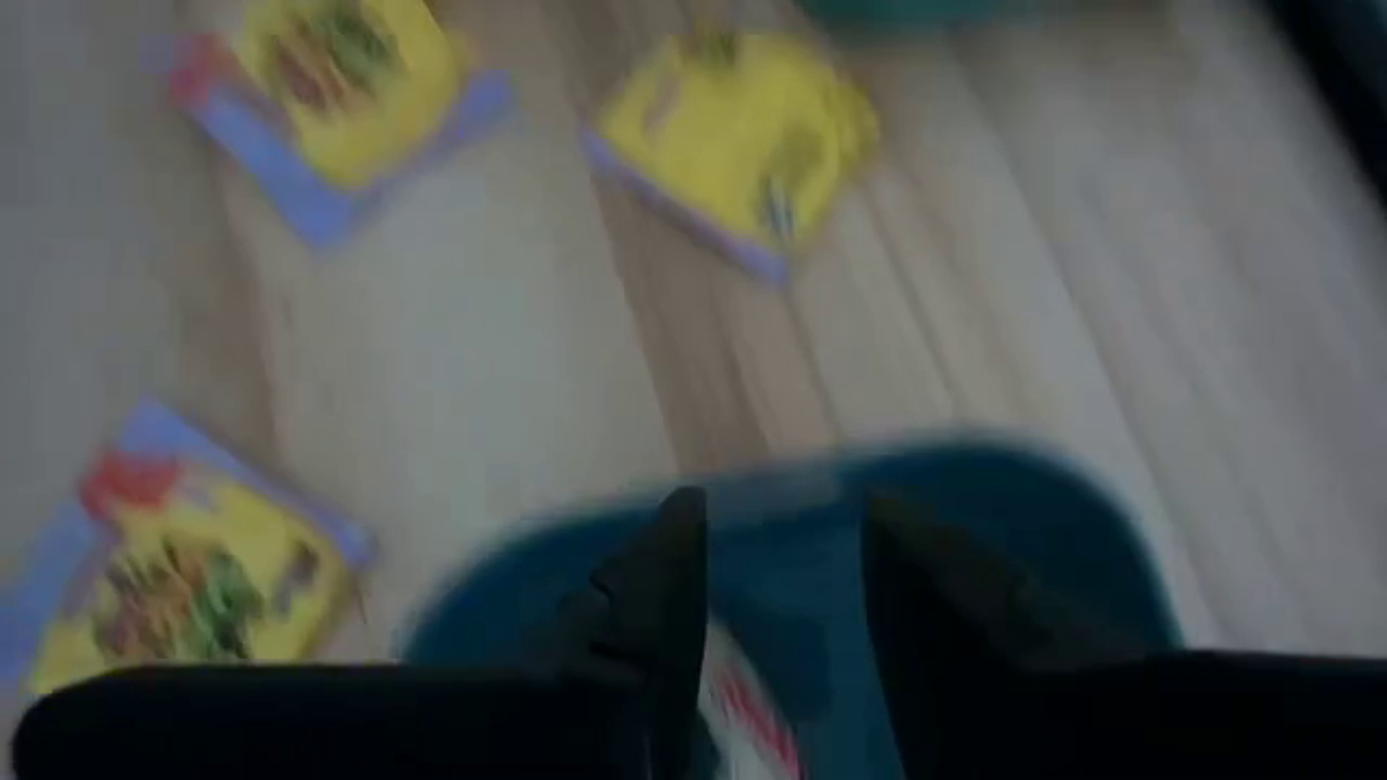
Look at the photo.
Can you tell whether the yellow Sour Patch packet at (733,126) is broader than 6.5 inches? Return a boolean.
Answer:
false
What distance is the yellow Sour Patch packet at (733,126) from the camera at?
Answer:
about 9.1 inches
